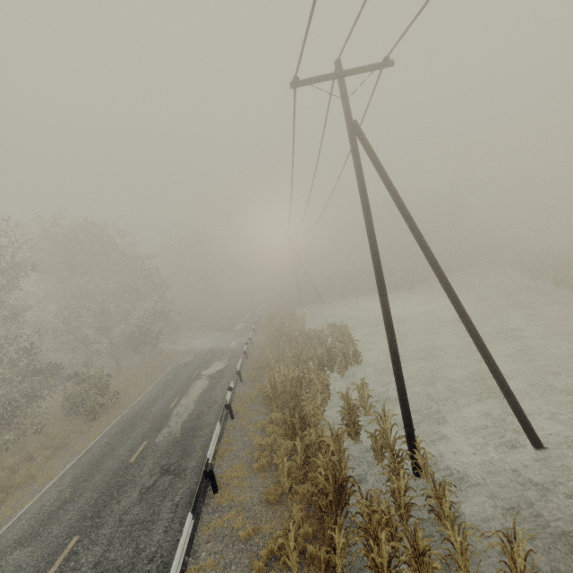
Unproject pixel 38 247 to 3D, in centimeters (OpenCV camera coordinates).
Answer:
(-2245, -353, 2598)

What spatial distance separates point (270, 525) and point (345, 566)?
7.30 ft

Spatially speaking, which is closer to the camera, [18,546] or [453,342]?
[18,546]

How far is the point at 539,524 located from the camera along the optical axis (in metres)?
6.77

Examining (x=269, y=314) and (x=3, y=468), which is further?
(x=269, y=314)

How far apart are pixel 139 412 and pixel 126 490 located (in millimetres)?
8250

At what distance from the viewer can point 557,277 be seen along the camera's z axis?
82.2 ft

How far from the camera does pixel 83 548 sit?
840cm

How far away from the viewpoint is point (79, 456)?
566 inches

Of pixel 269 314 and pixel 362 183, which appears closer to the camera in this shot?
pixel 362 183

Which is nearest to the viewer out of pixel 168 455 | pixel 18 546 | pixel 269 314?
pixel 18 546

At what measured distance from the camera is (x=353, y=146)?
27.1ft

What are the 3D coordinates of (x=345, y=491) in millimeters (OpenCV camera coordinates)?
(1507, 5281, 7363)

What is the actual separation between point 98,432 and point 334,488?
52.1 feet

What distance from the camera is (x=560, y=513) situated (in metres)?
6.91

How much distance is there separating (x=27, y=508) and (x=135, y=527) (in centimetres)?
601

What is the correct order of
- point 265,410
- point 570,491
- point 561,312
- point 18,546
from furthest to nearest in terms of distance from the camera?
point 561,312, point 265,410, point 18,546, point 570,491

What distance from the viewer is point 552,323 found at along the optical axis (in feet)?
60.2

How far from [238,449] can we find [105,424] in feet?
37.1
